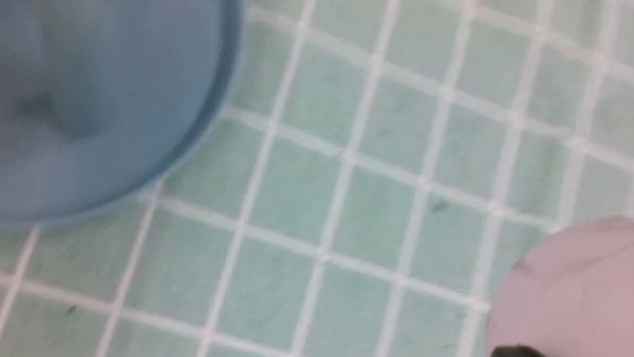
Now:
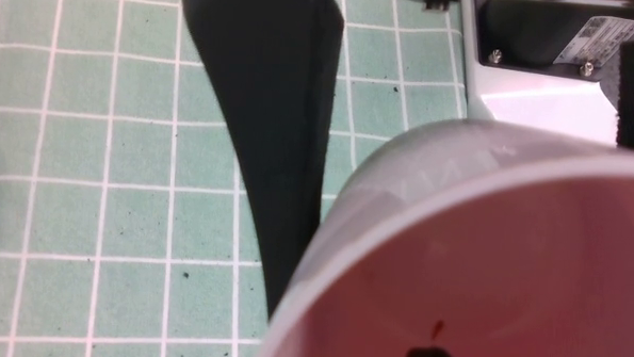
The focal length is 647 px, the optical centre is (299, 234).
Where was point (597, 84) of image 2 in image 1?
out of view
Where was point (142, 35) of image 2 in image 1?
out of view
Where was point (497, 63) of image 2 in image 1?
out of view
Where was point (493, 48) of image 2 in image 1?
out of view
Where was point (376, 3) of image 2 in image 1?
out of view
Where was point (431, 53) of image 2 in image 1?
out of view
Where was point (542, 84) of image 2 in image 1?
out of view
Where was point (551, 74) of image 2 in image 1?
out of view
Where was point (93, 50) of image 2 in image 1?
out of view
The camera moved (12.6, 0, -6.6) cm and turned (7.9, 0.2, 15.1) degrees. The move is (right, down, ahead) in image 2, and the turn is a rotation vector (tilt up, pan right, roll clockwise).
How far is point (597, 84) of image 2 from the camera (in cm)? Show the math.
Same point in image 1: out of view, so can't triangulate
Depth ≈ 42.9 cm
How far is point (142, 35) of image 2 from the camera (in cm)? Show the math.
Same point in image 1: out of view, so can't triangulate
Depth ≈ 43.9 cm
